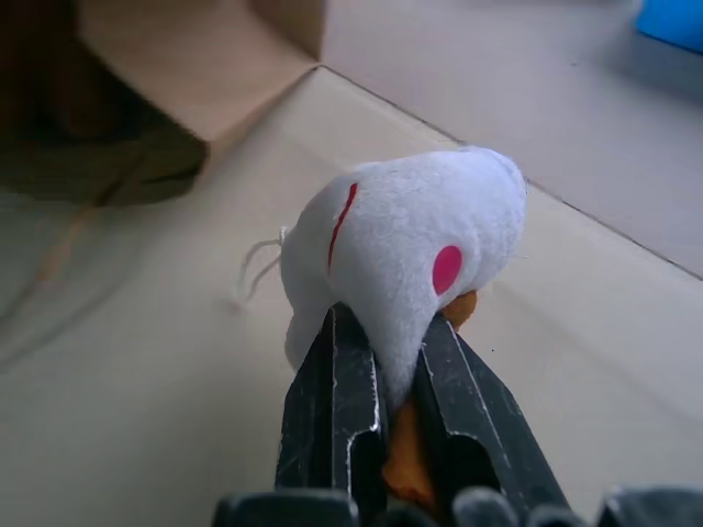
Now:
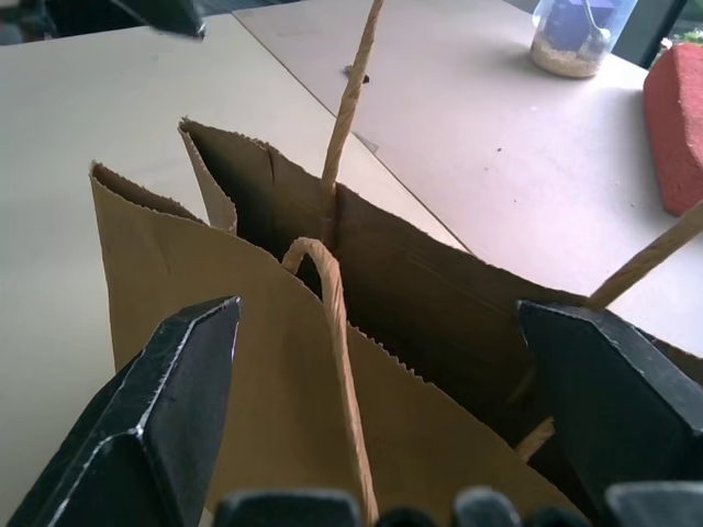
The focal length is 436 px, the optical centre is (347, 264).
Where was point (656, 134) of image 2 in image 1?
out of view
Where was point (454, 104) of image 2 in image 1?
out of view
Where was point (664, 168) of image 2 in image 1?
out of view
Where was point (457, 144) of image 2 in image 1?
out of view
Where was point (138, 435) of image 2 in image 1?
on the gripper
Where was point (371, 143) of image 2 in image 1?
out of view
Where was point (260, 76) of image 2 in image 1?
out of view
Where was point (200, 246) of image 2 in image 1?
out of view
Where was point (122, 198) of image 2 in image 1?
out of view
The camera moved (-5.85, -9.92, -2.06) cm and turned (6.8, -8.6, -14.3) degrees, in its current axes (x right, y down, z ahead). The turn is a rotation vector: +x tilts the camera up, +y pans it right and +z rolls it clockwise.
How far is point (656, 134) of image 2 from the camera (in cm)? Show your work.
Same point in image 1: out of view, so can't triangulate
Depth ≈ 39.3 cm
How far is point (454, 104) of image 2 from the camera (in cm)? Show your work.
Same point in image 1: out of view, so can't triangulate
Depth ≈ 43.7 cm
